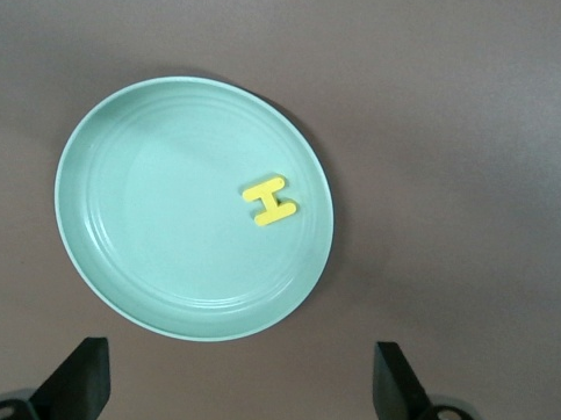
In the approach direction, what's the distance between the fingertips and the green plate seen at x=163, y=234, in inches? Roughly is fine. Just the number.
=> 7
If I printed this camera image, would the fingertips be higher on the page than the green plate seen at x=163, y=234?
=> no
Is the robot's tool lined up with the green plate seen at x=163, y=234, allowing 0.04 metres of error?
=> no
